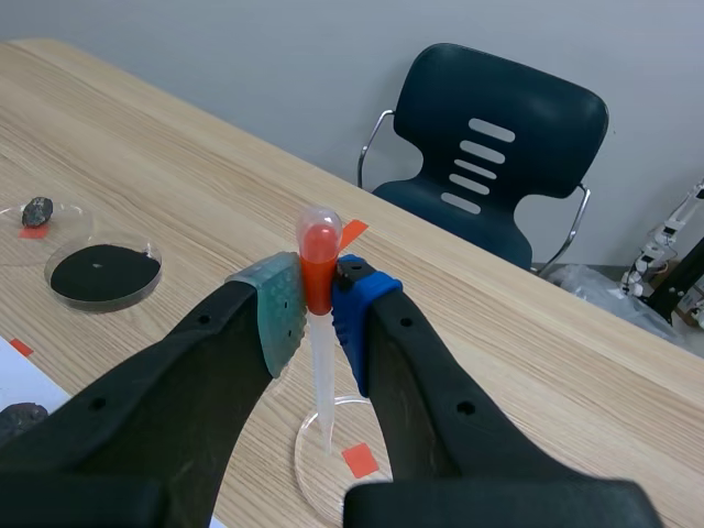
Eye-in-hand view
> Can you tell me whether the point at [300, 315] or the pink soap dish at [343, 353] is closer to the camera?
Not in this picture
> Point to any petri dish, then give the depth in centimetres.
[303, 461], 29 cm
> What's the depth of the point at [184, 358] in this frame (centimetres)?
About 7 cm
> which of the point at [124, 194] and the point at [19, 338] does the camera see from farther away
The point at [124, 194]
